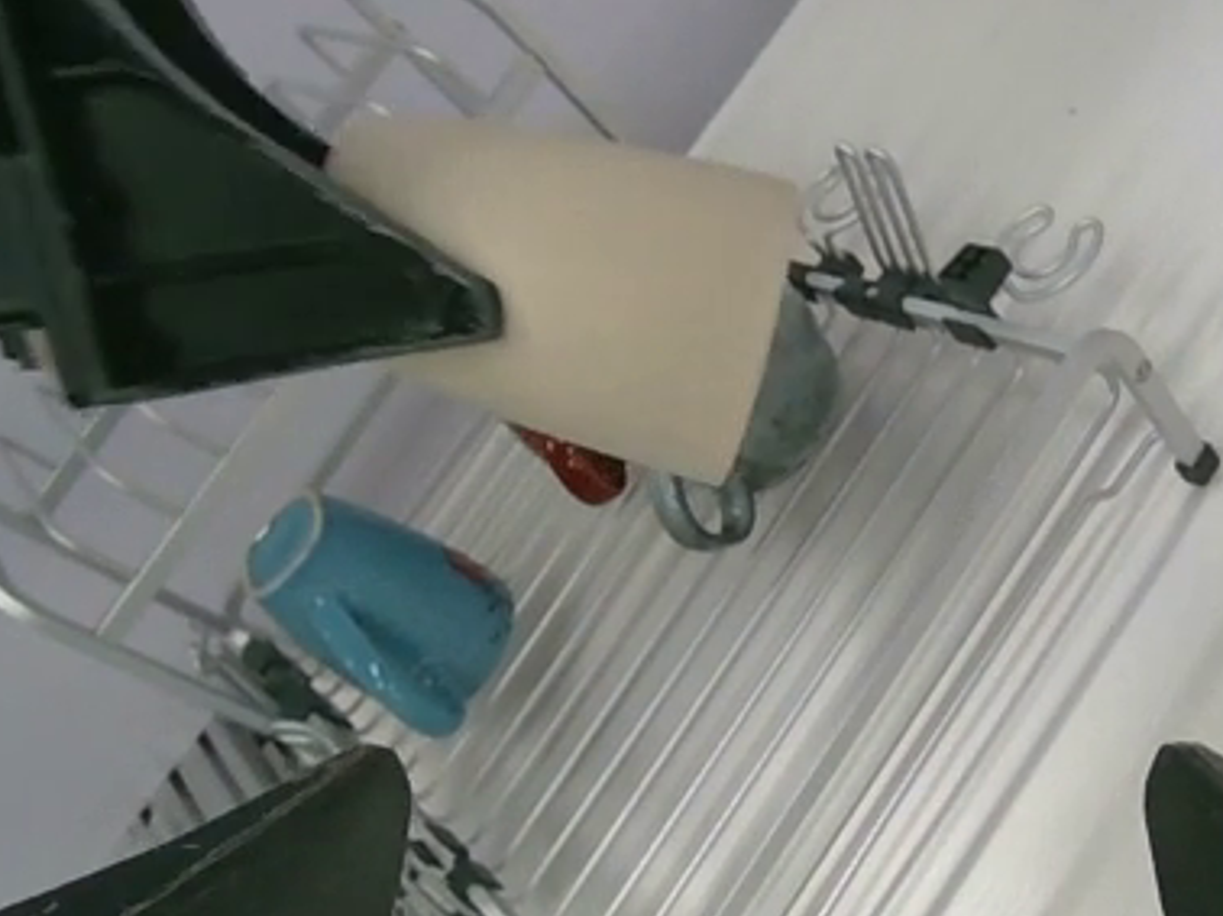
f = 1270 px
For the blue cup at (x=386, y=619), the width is 7.7cm.
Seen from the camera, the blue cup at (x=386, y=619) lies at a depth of 55.8cm.
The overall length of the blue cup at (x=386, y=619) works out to 11.8cm.
